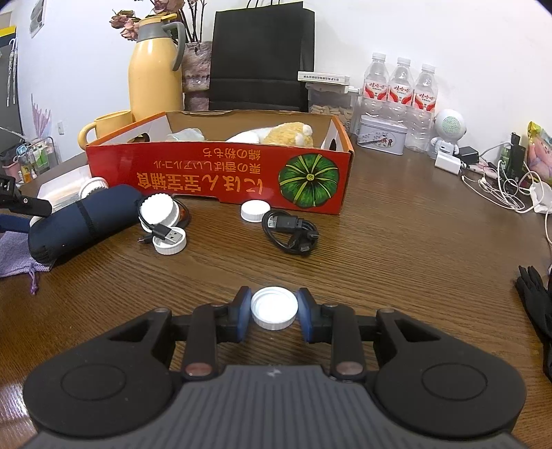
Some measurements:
Prompt: What's the front-to-back distance from the red cardboard box at (221,180) to the spot at (245,22), relative to the camera (centimetres)? Return JSON.
Response: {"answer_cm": 21.1}

Prompt: Give me the depth of the white ribbed plastic cap at (274,308). I need it in centimetres. Return JSON.
Response: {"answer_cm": 12.3}

Prompt: Give me the depth of the worktop at (397,249). I need it in centimetres. Return JSON.
Response: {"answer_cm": 22.6}

Prompt: Can you tell me which is farther away, the spot at (400,220) or the spot at (450,270)? Return JSON.
Response: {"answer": "spot at (400,220)"}

Prompt: What's the extra depth of the spot at (211,154) beyond the spot at (417,262) (centimetres)? Return JSON.
Response: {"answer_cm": 3.3}

